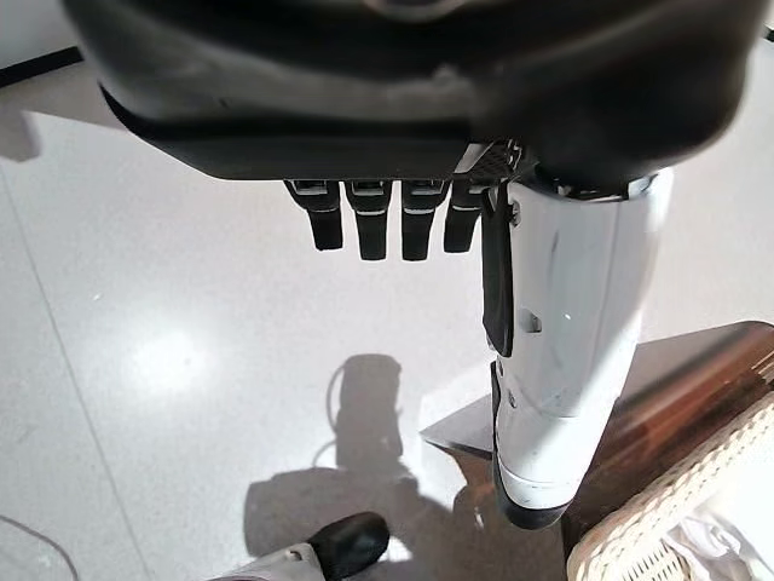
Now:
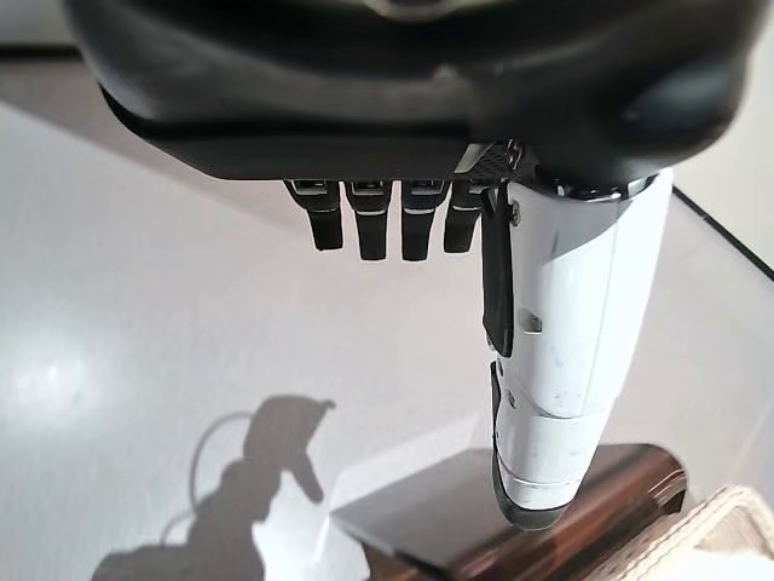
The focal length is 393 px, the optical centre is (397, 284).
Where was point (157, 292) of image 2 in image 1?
[229, 262]
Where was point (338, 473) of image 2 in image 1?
[420, 397]
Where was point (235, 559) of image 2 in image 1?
[345, 478]
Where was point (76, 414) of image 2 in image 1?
[190, 376]
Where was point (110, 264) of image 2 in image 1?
[184, 244]
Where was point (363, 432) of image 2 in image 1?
[438, 359]
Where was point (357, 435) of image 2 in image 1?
[433, 362]
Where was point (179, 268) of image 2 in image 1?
[242, 236]
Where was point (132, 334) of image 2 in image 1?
[217, 302]
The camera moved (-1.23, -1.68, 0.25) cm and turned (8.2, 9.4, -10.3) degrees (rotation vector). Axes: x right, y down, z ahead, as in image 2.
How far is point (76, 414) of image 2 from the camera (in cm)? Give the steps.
Same point in image 1: (190, 376)
Lens distortion: small
With the camera's turn undone = (190, 376) rotated by (-8.2, -9.4, 10.3) degrees = (66, 400)
Shift in y = 400 - 414 = -14 px
Pixels from centre = 400 - 284 = 116 px
Depth = (focal length × move down - pixels from centre × move ahead) / shift = (393 × (-1.68) - 116 × 0.25) / (-14) = (-660.24 - 29) / (-14) = -689.24 / (-14) = 49.2 cm
